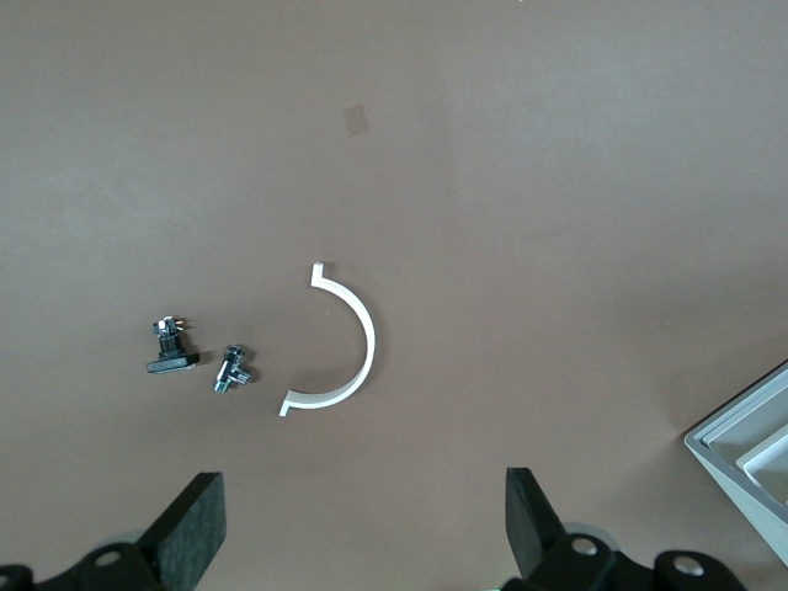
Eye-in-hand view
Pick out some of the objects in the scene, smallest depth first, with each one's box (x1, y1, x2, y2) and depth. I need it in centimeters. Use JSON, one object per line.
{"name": "gray plastic tray", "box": [685, 362, 788, 565], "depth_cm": 53.8}
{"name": "black electrical connector", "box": [147, 316, 199, 374], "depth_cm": 55.5}
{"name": "white curved plastic part", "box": [279, 262, 376, 416], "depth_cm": 57.9}

